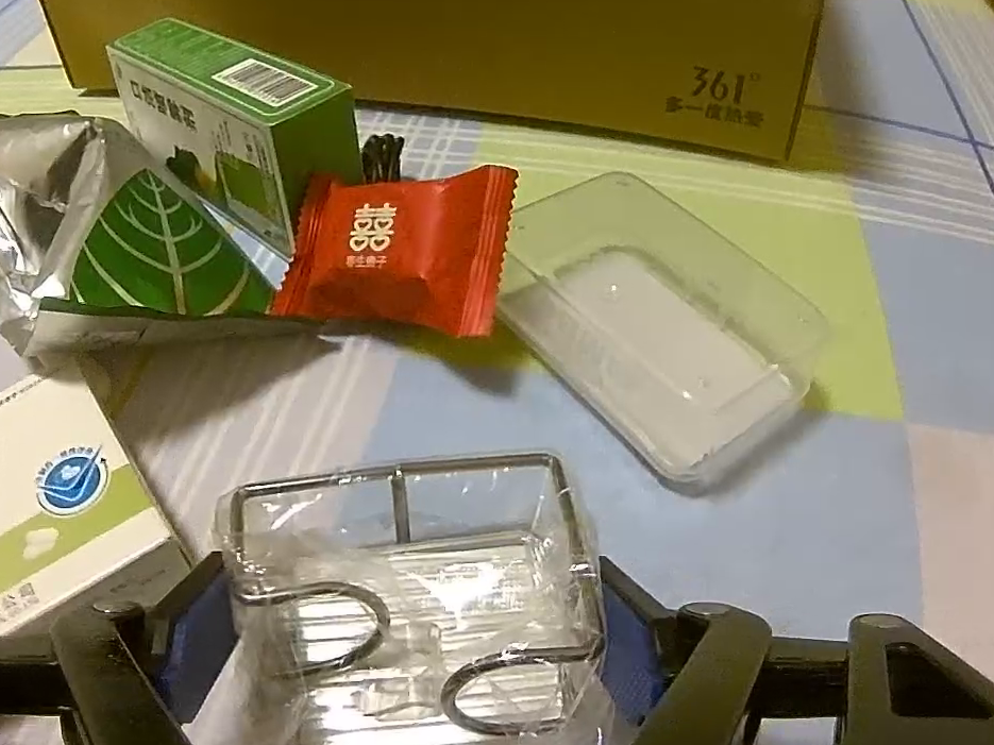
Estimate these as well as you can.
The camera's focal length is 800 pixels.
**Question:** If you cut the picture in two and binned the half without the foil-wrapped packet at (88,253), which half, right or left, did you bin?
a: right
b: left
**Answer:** a

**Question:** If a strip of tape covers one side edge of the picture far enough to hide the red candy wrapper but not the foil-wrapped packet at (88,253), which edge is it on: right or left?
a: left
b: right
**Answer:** b

